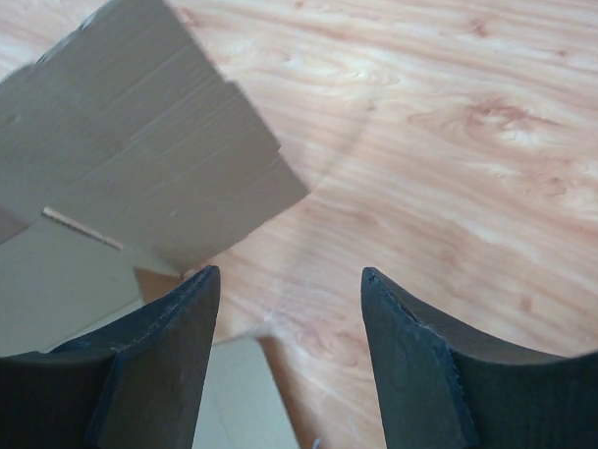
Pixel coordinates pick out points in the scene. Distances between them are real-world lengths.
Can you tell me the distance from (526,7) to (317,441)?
1.090 ft

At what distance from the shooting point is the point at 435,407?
0.07 m

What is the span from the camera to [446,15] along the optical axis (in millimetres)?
287

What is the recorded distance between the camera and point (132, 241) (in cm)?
25.2

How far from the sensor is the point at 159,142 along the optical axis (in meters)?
0.20

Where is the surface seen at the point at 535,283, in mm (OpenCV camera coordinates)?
(143, 36, 232)

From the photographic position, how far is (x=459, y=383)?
0.210 feet

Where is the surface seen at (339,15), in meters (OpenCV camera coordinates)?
(0.033, -0.174, 0.316)

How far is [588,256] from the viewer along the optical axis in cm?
22.7

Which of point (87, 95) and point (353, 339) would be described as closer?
point (87, 95)

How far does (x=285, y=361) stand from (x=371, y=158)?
0.517 feet

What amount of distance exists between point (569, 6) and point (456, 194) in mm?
151

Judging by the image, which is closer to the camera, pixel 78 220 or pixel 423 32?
pixel 78 220

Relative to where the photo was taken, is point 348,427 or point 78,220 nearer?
point 78,220

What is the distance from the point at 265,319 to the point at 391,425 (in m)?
0.18

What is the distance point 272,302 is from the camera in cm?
27.9

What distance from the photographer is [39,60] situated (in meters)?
0.15

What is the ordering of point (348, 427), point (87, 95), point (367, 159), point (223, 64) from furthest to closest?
point (223, 64)
point (367, 159)
point (348, 427)
point (87, 95)

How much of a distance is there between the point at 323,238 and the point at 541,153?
15.3 cm

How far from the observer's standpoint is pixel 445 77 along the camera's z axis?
0.28 metres

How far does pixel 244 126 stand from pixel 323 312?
5.38 inches

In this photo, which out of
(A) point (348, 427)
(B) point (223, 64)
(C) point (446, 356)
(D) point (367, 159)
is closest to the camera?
(C) point (446, 356)

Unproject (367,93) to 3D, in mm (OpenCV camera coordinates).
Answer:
(53, -100, 293)
